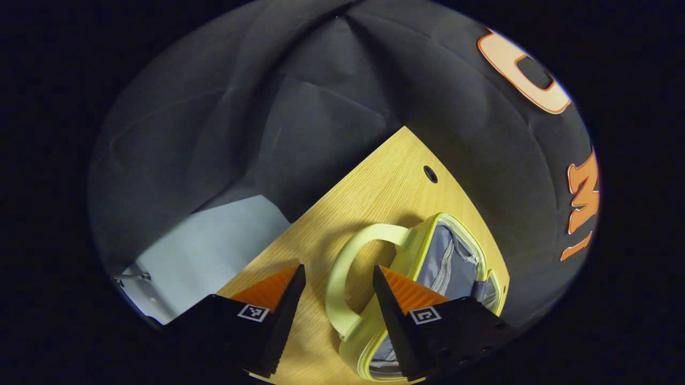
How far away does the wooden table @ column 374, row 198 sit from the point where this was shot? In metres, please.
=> Roughly 0.240 m
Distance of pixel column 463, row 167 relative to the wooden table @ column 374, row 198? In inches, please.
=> Roughly 15.9 in
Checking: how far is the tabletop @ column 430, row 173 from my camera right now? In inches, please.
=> Roughly 15.0 in
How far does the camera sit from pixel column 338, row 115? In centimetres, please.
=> Roughly 46.5 cm
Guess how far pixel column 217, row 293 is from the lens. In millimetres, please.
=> Roughly 94 mm
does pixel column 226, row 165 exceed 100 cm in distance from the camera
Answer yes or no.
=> No
